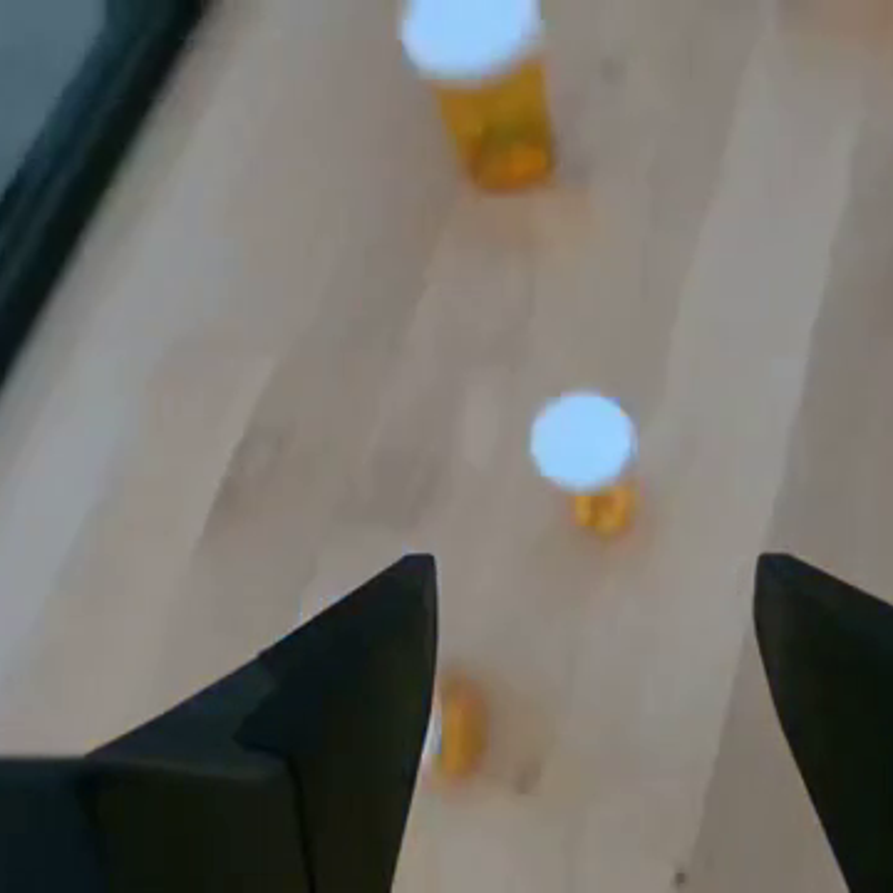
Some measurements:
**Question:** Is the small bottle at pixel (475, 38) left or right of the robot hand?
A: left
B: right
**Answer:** A

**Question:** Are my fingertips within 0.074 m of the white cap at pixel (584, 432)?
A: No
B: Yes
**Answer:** A

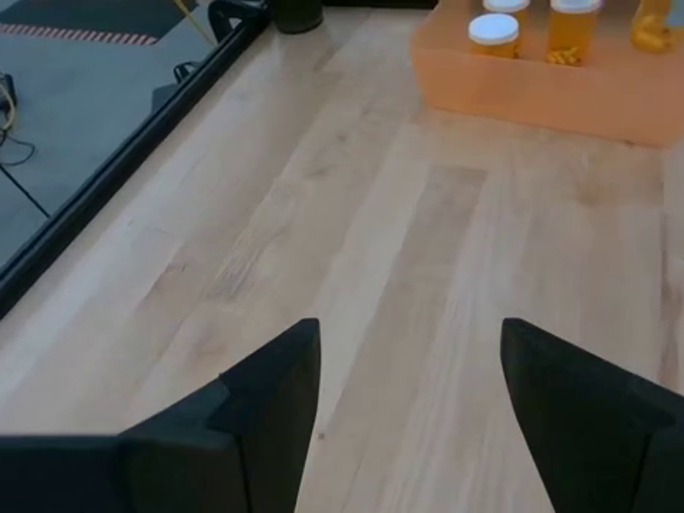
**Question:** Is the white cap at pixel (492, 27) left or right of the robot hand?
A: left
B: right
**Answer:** B

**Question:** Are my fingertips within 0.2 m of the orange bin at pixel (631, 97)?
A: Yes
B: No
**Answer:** B

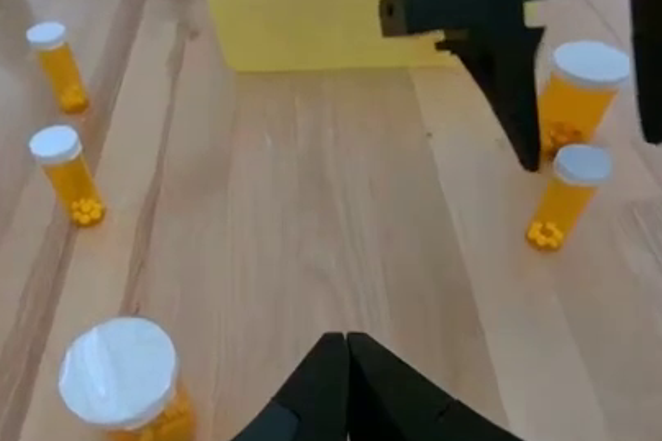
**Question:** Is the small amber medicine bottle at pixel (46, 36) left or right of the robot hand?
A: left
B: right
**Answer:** A

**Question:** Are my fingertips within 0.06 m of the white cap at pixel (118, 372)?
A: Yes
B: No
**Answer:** B

